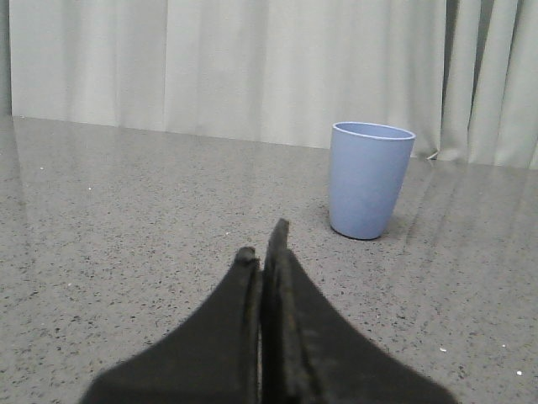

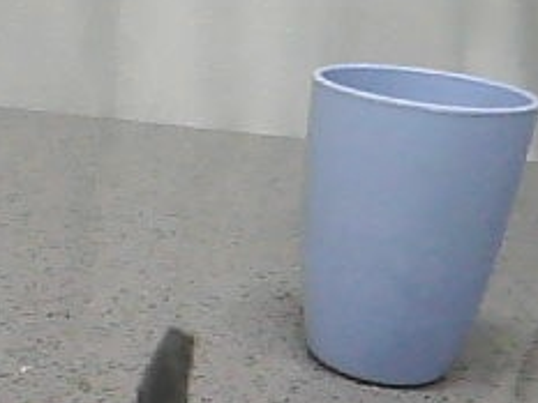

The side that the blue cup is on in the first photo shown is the right.
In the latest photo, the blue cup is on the right.
